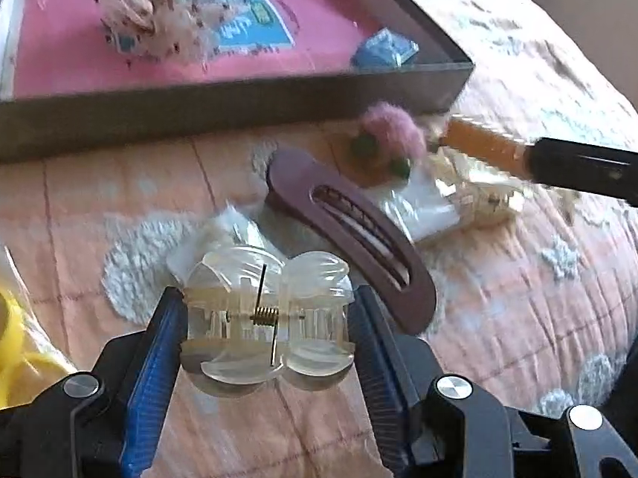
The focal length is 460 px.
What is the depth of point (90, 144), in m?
0.21
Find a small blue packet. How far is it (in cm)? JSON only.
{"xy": [385, 51], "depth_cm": 28.3}
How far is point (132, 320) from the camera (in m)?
0.17
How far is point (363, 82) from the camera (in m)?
0.25
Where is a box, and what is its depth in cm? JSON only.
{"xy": [221, 103], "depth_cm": 22.5}
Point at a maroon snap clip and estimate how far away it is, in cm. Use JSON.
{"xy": [355, 230], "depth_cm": 20.1}
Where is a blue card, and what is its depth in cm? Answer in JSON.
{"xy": [247, 25], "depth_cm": 31.3}
